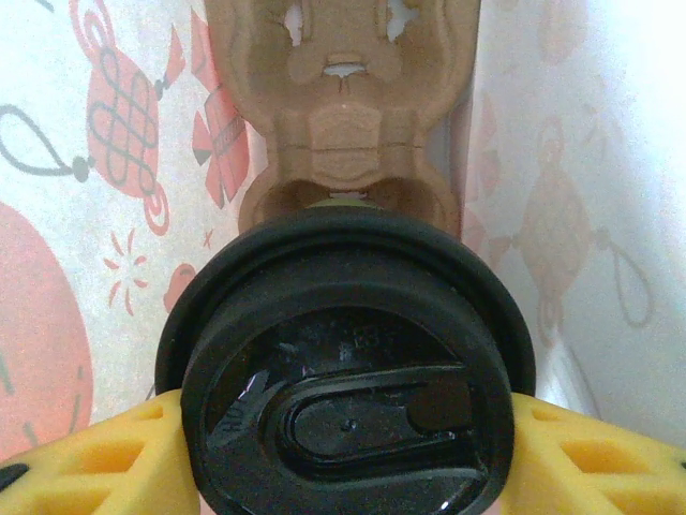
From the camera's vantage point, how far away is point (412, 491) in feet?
0.27

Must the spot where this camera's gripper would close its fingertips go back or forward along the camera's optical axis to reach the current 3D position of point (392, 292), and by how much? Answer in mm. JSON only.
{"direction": "back", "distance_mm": 20}

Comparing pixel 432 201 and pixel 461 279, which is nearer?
pixel 461 279

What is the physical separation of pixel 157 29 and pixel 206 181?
56 mm

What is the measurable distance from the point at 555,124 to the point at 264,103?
0.13 meters

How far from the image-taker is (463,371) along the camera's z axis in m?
0.08

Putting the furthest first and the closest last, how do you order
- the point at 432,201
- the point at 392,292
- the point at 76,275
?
the point at 432,201 > the point at 76,275 > the point at 392,292

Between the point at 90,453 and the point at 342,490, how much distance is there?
0.149 ft

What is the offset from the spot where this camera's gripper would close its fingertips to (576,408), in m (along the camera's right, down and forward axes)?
(0.055, 0.001, 0.007)

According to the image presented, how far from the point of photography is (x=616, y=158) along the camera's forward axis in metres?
0.09

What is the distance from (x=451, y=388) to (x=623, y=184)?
53 mm

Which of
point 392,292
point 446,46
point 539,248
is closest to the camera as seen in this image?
point 392,292

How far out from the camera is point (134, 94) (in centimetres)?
11.6

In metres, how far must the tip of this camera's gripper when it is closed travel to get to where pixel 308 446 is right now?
0.01

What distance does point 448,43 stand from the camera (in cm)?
17.5

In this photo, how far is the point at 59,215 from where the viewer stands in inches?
3.48

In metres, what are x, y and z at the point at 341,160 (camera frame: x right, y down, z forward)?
(-0.001, -0.047, 0.194)

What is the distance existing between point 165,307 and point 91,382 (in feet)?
0.12

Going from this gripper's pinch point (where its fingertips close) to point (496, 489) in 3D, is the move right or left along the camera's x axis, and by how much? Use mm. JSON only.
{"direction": "right", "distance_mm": 28}

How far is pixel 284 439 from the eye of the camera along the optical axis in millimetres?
81

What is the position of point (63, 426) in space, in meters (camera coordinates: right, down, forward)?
(-0.060, 0.035, 0.088)

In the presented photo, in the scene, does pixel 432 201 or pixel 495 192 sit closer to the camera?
pixel 495 192

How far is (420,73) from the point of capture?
190 millimetres

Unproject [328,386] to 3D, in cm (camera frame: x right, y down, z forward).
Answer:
(-0.3, 2.3, 7.6)

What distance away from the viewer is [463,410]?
0.08 m
